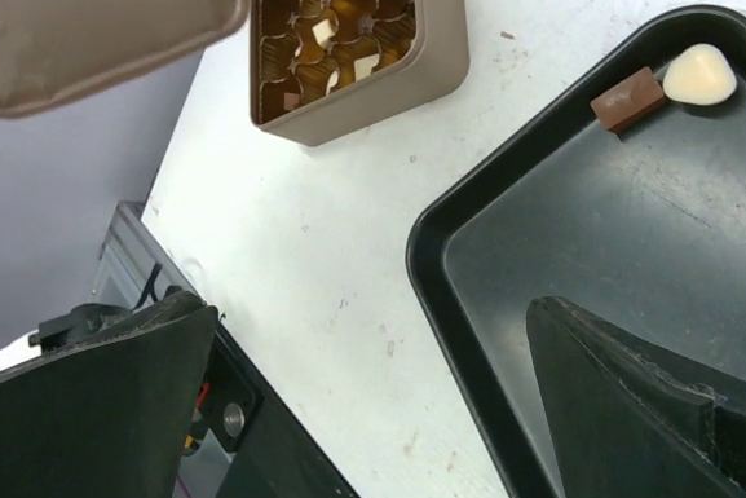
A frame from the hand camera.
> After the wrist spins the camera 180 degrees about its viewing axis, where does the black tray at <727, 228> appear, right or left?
left
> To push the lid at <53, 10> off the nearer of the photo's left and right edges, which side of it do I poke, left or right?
right
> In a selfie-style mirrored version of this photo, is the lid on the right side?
yes
